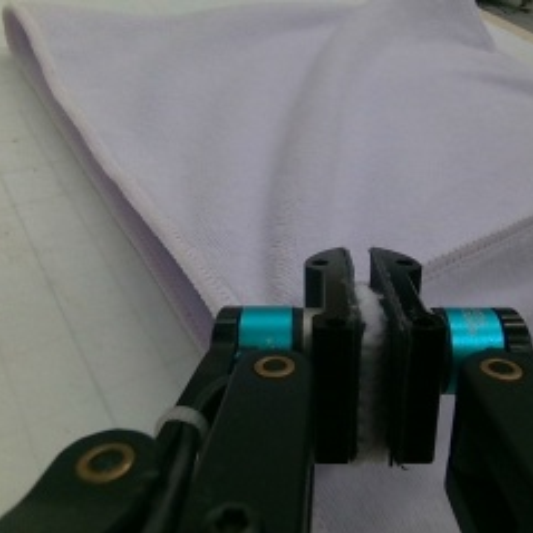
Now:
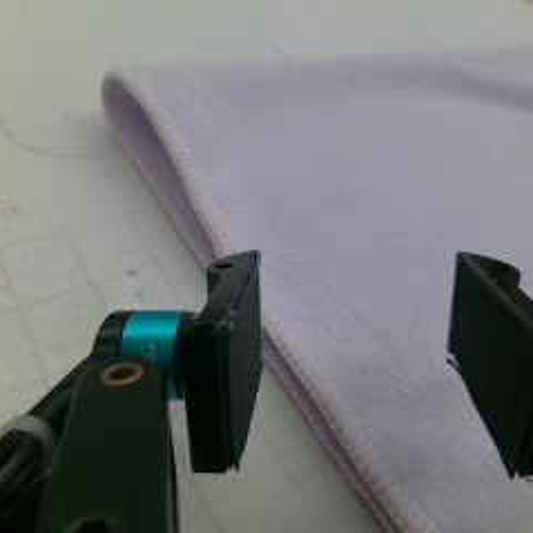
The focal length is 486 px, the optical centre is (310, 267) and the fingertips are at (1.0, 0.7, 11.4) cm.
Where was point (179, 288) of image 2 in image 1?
[67, 185]
